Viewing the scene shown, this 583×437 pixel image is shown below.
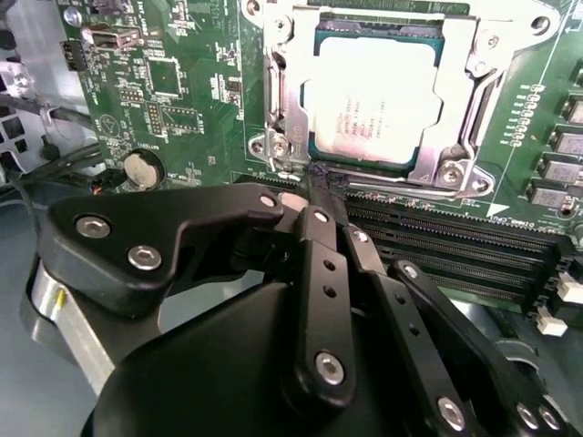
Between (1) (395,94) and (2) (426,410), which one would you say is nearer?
(2) (426,410)

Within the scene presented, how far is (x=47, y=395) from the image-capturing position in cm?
14.2

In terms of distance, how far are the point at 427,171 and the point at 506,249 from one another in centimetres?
5.0

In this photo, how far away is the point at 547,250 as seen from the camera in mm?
141

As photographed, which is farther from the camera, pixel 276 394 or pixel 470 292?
pixel 470 292

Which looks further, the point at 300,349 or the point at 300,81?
the point at 300,81

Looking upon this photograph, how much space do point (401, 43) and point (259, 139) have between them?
70 mm

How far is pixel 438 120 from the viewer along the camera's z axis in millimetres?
127

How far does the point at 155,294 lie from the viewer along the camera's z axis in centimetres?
6.9

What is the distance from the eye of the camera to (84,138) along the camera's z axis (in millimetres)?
223

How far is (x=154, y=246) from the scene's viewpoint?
0.246 feet

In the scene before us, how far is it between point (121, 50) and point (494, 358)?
0.597ft

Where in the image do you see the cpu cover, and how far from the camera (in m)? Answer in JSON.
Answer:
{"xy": [290, 109], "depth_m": 0.142}

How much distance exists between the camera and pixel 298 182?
0.544 ft

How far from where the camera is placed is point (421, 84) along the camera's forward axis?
12.2 cm

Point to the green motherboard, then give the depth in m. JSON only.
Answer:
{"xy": [183, 82], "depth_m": 0.159}

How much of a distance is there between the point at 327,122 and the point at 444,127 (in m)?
0.042

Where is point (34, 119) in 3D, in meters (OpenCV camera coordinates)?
(-0.160, -0.061, 0.223)

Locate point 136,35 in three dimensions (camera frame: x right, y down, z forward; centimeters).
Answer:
(-6.6, -7.7, 15.3)
